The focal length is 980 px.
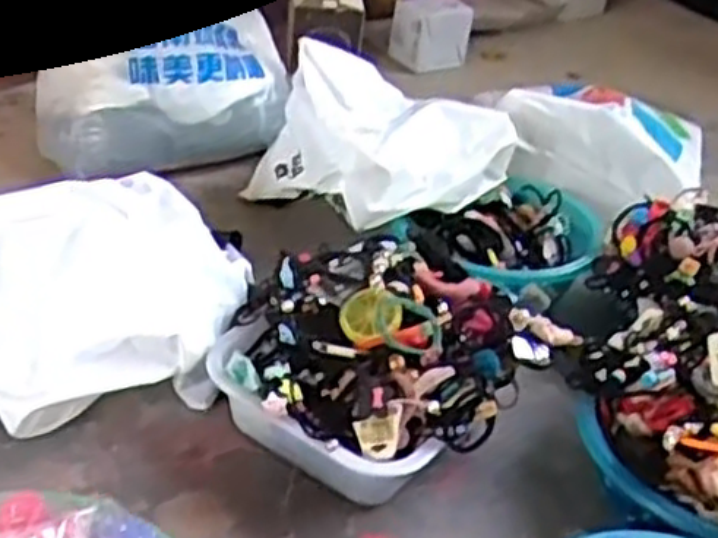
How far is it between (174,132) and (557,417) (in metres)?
0.587

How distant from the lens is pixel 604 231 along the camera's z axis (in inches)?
42.55

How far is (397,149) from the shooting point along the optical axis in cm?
105.4

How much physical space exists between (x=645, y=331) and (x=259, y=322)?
342 millimetres

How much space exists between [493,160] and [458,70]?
63.7cm

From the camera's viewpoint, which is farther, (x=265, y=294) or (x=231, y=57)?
(x=231, y=57)

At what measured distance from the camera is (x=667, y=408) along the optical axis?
32.04 inches

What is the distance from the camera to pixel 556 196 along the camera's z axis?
112.3 centimetres

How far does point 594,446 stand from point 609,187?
447 millimetres

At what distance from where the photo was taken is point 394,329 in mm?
800

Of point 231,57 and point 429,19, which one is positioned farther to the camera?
point 429,19

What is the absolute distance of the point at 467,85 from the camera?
1.649 m

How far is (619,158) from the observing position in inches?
46.35

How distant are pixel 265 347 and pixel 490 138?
38.9 centimetres

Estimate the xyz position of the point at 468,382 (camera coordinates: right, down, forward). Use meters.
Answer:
(0.088, 0.091, 0.788)

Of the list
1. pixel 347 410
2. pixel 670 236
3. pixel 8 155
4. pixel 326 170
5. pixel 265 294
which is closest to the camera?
pixel 347 410

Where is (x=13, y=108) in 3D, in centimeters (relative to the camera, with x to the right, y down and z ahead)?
(-46.8, -21.7, 131.6)

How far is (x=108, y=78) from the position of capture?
3.852 ft

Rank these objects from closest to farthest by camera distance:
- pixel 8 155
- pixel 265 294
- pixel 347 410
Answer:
1. pixel 347 410
2. pixel 265 294
3. pixel 8 155

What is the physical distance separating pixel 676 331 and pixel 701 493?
0.504 feet

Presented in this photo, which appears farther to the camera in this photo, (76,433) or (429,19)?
(429,19)

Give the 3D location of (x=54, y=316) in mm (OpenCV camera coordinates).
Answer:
(-257, 40, 822)

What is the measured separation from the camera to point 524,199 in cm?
113.8
